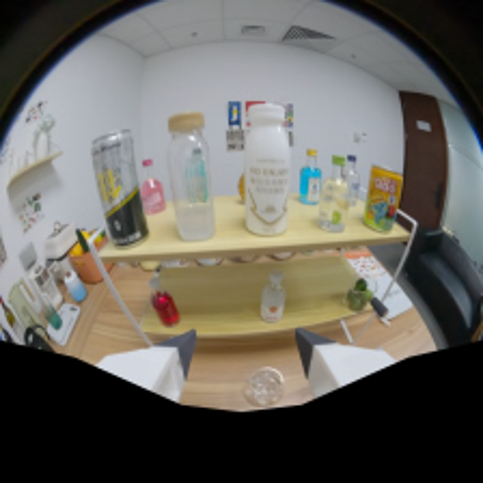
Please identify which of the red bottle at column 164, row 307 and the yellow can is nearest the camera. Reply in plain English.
The yellow can is closest.
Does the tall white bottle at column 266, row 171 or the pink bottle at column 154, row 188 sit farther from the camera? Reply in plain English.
I'd go with the pink bottle.
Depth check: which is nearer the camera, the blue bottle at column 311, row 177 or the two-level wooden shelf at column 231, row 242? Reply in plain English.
the two-level wooden shelf
